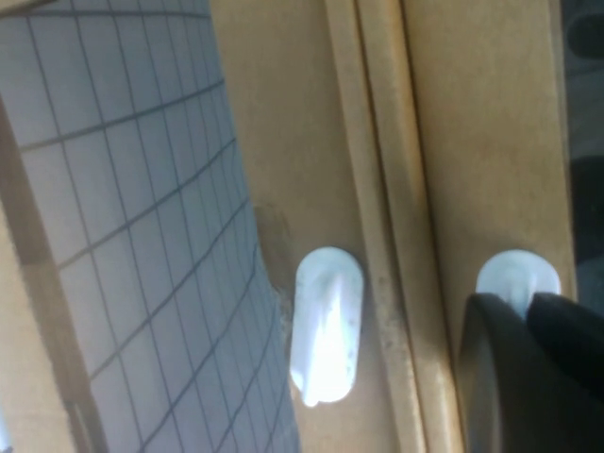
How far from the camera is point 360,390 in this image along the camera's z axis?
0.456 ft

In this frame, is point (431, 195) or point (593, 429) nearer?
point (593, 429)

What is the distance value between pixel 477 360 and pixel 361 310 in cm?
3.0

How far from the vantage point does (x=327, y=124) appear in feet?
0.394

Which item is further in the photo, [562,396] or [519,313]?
[519,313]

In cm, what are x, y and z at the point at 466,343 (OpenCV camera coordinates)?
(3.7, 2.4, 12.2)

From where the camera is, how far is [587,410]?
0.240ft

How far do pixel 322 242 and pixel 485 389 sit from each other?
0.154 ft

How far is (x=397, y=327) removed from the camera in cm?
13.0

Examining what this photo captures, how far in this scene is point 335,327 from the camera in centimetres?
13.1

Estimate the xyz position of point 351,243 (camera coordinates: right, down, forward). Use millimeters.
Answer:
(13, 2, 127)

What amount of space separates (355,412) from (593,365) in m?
0.066

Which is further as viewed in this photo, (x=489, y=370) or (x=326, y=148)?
(x=326, y=148)

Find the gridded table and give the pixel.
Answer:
[142,237]

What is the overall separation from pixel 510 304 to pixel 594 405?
0.037m

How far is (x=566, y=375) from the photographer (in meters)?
0.084

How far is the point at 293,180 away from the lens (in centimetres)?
12.6

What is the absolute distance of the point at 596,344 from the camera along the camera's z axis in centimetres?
9.2
